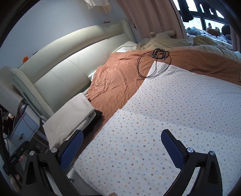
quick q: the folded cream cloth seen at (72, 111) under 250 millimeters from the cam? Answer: no
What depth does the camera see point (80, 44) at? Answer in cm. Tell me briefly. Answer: The depth of point (80, 44) is 84.0 centimeters.
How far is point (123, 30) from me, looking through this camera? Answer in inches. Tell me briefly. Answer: The estimated depth of point (123, 30) from the camera is 49.4 inches.
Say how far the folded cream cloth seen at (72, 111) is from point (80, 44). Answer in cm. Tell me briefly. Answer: Straight-line distance, the folded cream cloth seen at (72, 111) to point (80, 44): 85.7 centimeters.
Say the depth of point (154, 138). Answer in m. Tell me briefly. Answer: The camera is separated from point (154, 138) by 0.270 meters.
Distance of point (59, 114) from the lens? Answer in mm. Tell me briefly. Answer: Point (59, 114) sits 472 millimeters from the camera.
